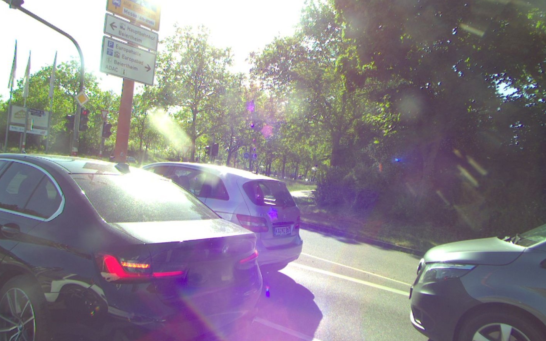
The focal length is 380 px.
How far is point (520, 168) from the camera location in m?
15.4

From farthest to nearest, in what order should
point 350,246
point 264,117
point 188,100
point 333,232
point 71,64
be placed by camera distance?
point 71,64 > point 188,100 > point 264,117 > point 333,232 > point 350,246

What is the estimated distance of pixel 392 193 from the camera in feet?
51.8

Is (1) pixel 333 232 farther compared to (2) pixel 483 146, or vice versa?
(2) pixel 483 146

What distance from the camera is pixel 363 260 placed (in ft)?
28.8

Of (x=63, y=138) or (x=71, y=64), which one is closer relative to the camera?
(x=71, y=64)

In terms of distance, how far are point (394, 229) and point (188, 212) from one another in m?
11.6

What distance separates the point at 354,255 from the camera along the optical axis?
366 inches

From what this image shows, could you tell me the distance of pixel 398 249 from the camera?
11142mm

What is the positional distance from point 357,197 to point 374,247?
184 inches

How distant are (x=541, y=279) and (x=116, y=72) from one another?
12.6m

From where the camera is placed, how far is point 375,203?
15.8m

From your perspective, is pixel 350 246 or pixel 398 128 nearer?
pixel 350 246

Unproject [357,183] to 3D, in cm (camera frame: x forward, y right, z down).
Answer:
(1608, 353, 54)

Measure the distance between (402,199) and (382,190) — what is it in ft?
2.98

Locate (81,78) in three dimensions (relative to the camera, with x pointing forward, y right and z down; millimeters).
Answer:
(38303, -19761, -9071)

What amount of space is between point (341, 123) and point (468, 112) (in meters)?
16.8

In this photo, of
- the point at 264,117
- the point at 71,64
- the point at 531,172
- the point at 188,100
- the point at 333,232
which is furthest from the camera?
the point at 71,64

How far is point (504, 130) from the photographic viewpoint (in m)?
15.3

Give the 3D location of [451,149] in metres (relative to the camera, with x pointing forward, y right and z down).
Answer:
(15.90, 7.30, -0.81)

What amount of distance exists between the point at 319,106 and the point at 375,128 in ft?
62.0

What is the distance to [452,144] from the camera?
15715 millimetres

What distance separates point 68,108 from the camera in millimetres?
41010
